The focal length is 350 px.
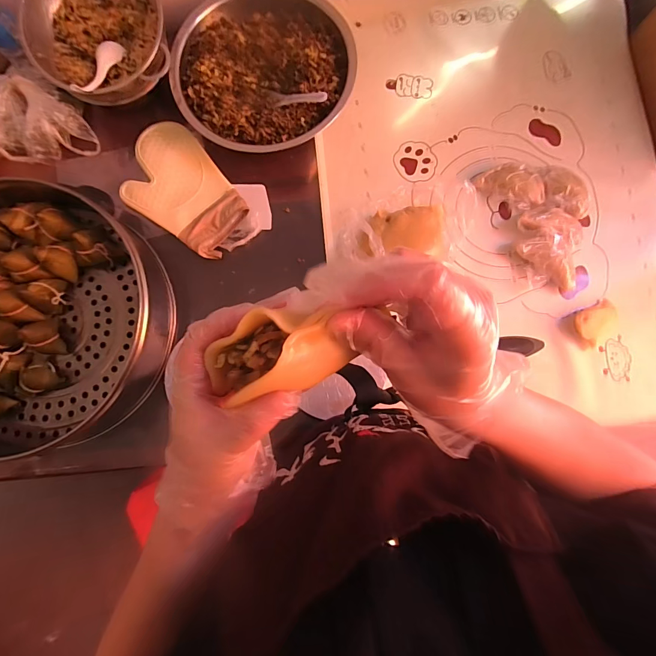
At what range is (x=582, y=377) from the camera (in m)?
0.66

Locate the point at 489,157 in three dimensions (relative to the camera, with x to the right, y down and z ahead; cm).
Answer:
(32.9, -34.7, 71.7)

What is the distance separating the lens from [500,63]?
0.74 metres

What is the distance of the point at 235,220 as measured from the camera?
690 mm

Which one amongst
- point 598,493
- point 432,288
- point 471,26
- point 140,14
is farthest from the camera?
point 471,26

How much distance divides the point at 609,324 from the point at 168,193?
87.6cm

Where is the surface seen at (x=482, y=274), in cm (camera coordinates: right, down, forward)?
(30.7, -10.7, 70.1)

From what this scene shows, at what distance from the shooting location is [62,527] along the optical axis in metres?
1.53

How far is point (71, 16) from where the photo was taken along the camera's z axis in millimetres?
642

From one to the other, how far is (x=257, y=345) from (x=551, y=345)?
653 mm

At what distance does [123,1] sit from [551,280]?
3.113 feet

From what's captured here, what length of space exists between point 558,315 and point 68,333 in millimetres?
944

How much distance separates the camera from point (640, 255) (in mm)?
694

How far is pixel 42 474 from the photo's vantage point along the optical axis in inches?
25.13

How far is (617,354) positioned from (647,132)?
46.9 cm

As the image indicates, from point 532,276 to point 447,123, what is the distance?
356mm

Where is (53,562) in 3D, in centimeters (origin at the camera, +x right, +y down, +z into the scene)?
(-115.2, 98.6, 148.0)

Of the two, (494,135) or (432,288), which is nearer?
(432,288)

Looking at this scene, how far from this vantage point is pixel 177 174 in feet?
2.26

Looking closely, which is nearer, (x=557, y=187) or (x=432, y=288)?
(x=432, y=288)

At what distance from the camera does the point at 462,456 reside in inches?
9.59

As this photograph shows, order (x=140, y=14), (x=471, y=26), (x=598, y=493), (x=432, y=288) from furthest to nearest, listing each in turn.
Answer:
1. (x=471, y=26)
2. (x=140, y=14)
3. (x=598, y=493)
4. (x=432, y=288)
